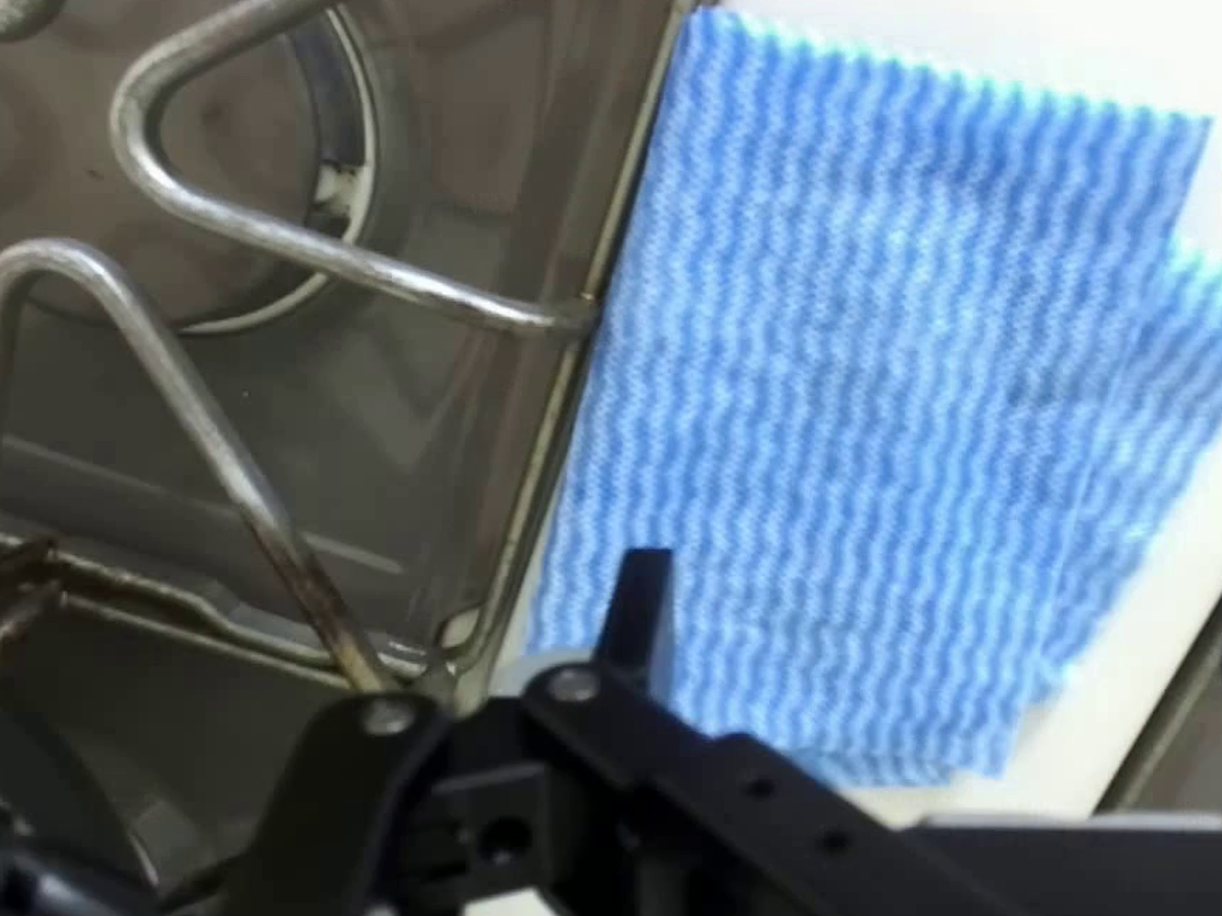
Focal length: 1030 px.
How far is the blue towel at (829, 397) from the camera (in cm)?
24.3
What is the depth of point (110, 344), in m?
0.256
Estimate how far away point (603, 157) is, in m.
0.236
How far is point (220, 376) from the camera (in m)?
0.261
